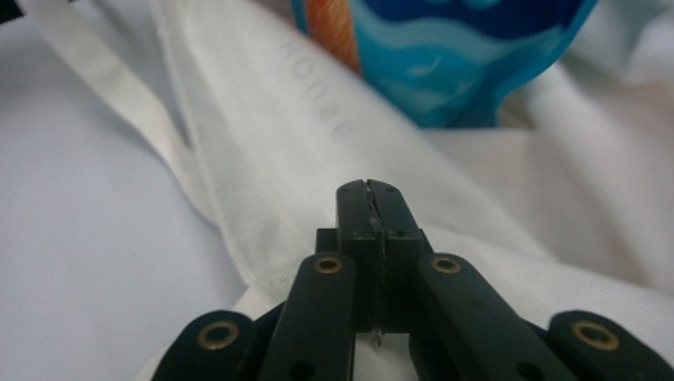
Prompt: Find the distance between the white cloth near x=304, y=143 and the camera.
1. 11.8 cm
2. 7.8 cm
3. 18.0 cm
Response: 3.

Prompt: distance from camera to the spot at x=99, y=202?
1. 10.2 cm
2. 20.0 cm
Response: 2.

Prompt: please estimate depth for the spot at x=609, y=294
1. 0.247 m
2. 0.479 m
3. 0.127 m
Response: 3.

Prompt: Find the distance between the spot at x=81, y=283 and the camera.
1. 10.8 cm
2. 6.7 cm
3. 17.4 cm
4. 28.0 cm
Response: 3.

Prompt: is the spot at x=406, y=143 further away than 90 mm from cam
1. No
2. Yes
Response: 2.

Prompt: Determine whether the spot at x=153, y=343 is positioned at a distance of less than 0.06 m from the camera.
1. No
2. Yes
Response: 1.

